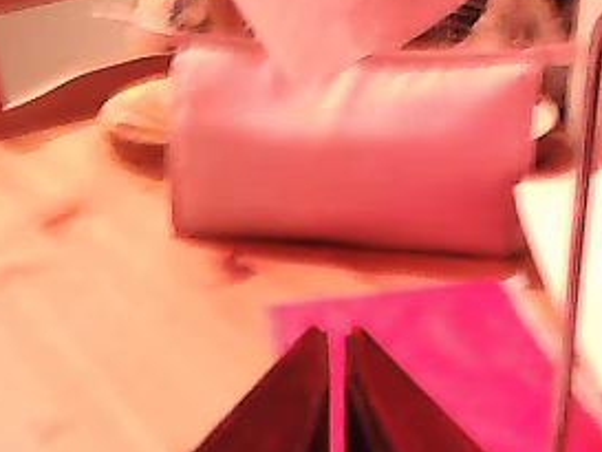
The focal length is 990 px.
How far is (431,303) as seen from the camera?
0.632m

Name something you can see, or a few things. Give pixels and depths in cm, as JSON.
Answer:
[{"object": "pink sheet", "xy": [481, 386], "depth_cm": 55.6}]

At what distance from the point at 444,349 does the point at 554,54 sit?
0.225m

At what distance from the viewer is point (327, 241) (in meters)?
0.714

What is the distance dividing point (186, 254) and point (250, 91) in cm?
12.3

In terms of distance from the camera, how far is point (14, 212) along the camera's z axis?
77.4cm

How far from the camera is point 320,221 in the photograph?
697 millimetres

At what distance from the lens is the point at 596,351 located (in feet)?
1.604

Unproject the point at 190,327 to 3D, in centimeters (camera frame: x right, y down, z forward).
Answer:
(-6.8, 6.2, 62.4)

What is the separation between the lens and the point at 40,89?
0.927 metres

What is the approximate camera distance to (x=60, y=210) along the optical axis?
0.775 meters

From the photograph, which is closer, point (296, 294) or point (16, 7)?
point (296, 294)

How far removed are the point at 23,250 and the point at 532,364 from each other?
1.198 ft

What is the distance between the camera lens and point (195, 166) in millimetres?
697

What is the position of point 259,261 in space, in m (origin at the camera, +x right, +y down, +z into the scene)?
(-0.029, 0.024, 0.695)

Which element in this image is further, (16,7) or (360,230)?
(16,7)

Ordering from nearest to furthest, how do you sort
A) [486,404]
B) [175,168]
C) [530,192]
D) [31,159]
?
[486,404] → [530,192] → [175,168] → [31,159]

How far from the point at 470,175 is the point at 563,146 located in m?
0.198
